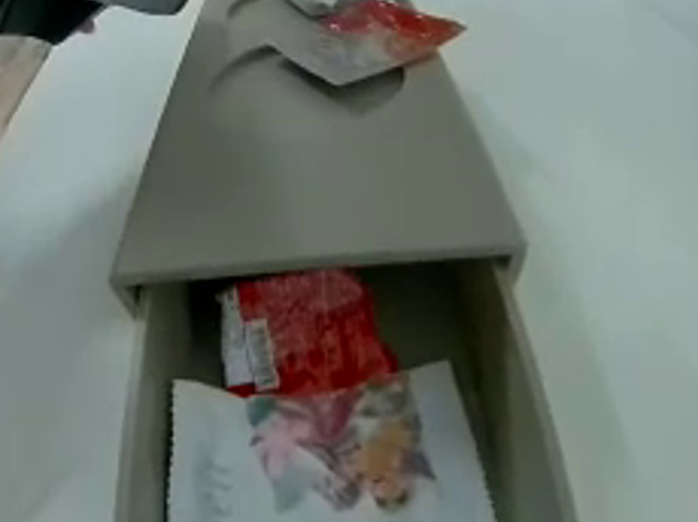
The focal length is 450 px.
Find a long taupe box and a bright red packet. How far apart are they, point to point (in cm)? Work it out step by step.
Long taupe box: pixel (317, 159), depth: about 14.1 cm
Bright red packet: pixel (311, 335), depth: about 15.9 cm
Gap in the image plane: about 5.7 cm
Depth gap = 15.9 - 14.1 = 1.8 cm
Total distance = sqrt(gap in the image plane^2 + depth gap^2) = sqrt(5.7^2 + 1.8^2) = 6.0 cm
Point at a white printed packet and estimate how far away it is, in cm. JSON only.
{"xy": [347, 462], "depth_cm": 13.1}
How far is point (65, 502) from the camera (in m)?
0.160
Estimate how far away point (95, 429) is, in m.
0.175
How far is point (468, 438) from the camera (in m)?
0.134
